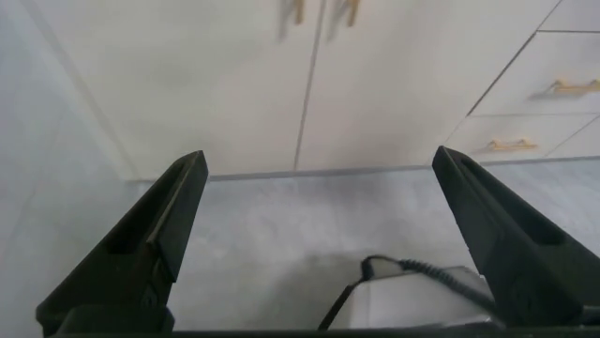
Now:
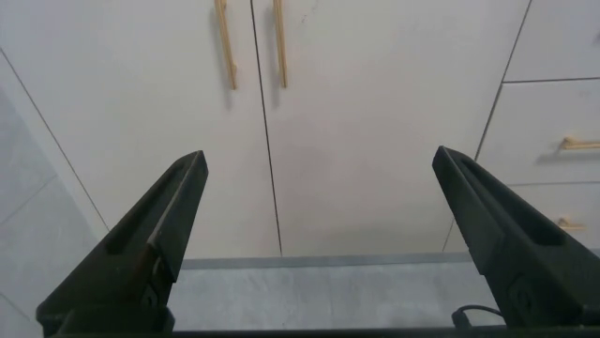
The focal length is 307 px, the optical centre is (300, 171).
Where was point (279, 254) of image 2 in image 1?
[293, 169]
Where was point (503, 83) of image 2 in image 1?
[538, 31]
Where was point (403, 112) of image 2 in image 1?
[445, 52]
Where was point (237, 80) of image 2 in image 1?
[299, 10]
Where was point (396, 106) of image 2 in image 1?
[441, 46]
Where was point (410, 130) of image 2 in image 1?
[443, 68]
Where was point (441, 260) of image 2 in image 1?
[420, 169]
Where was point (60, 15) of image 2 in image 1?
out of view
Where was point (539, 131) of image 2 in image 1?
[542, 74]
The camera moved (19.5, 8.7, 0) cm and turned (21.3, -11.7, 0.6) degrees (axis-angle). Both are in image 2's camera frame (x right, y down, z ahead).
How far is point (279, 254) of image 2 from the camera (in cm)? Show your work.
Same point in image 1: (293, 169)
Lens distortion: small
Corrected for the turn = (293, 169) rotated by (-21.3, 11.7, -0.6) degrees = (359, 290)
Shift in x = 359 - 279 = 80 px
Pixels from centre = 359 - 300 = 59 px
Depth = (focal length * move right - pixels from centre * move ahead) / shift = (307 * 19.5 - 59 * 0) / 80 = (5986.5 - 0) / 80 = 5986.5 / 80 = 74.8 cm
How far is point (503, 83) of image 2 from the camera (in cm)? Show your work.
Same point in image 1: (538, 31)
Lens distortion: small
Corrected for the turn = (538, 31) rotated by (-21.3, 11.7, -0.6) degrees = (623, 137)
Shift in x = 623 - 503 = 120 px
Pixels from centre = 623 - 300 = 323 px
Depth = (focal length * move right - pixels from centre * move ahead) / shift = (307 * 19.5 - 323 * 0) / 120 = (5986.5 - 0) / 120 = 5986.5 / 120 = 49.9 cm
